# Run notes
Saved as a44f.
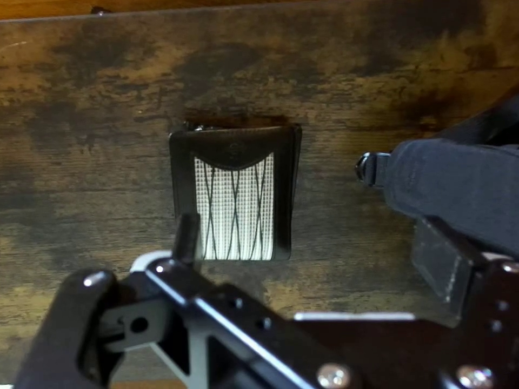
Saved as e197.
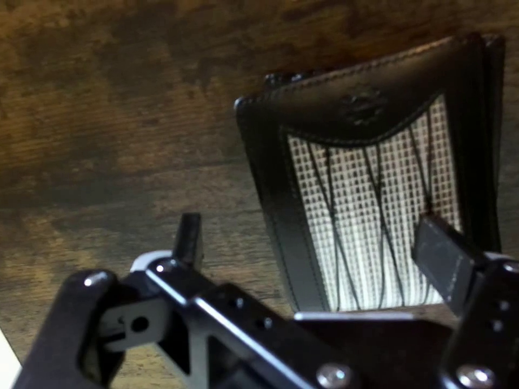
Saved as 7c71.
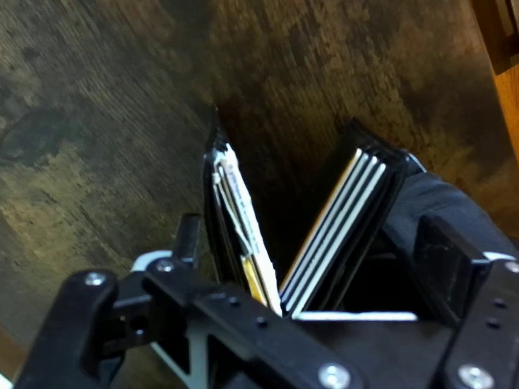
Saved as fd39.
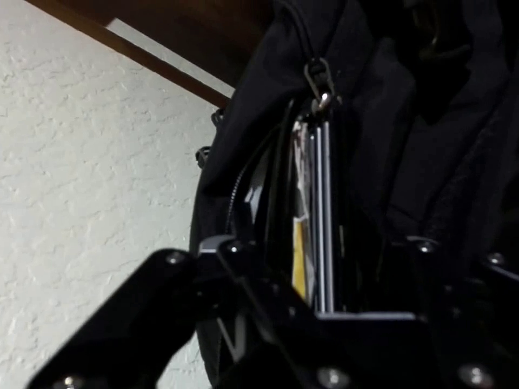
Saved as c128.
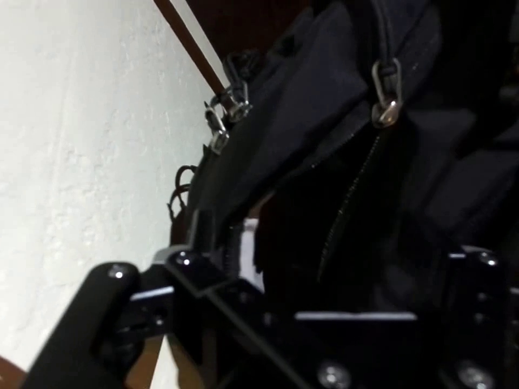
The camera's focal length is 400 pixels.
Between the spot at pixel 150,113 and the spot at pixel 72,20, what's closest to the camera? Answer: the spot at pixel 72,20
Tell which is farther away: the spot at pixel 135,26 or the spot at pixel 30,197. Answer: the spot at pixel 135,26
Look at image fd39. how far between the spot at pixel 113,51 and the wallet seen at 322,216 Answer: around 32.2 cm
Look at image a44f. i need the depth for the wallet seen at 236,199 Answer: around 29.9 cm
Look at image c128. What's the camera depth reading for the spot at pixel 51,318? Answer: around 15.6 cm
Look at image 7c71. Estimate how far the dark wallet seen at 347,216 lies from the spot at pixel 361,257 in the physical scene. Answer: around 1.9 cm
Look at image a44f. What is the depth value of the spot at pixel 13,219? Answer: around 32.6 cm
